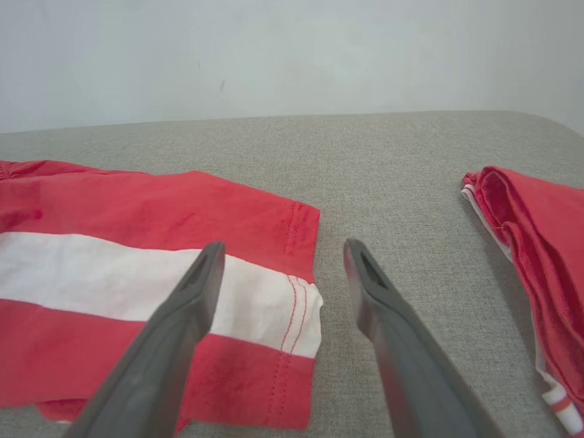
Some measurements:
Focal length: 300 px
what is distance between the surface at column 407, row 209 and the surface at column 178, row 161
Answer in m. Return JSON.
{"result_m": 0.215}

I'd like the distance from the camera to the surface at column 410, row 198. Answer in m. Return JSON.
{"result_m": 0.230}

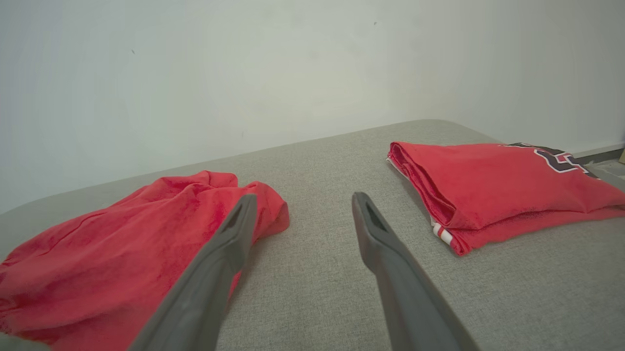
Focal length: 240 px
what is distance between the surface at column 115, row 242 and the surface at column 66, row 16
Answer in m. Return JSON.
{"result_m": 0.658}

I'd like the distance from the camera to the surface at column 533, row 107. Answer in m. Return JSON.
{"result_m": 0.673}

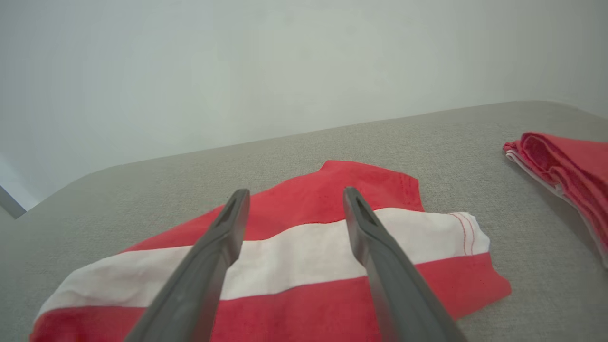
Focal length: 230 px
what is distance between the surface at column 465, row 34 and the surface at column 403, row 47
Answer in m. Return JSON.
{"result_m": 0.121}

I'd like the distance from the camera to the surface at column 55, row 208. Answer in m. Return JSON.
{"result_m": 0.390}

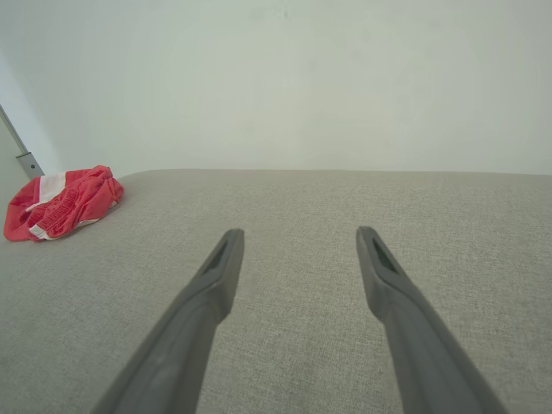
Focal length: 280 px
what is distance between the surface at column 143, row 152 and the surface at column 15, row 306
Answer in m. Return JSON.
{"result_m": 0.624}

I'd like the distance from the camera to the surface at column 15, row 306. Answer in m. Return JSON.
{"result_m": 0.309}

